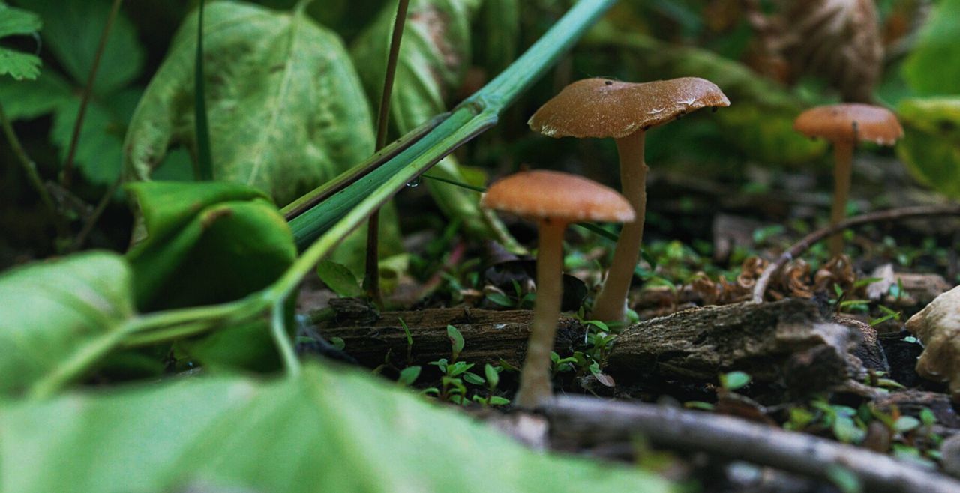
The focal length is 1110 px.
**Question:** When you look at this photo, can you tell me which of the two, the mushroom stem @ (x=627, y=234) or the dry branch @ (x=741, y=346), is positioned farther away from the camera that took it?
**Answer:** mushroom stem

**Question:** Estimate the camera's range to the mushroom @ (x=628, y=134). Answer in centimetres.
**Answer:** 22.5

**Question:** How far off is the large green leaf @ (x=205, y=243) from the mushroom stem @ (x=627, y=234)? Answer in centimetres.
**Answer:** 9.9

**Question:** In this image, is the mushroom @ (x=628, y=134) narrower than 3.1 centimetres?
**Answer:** No.

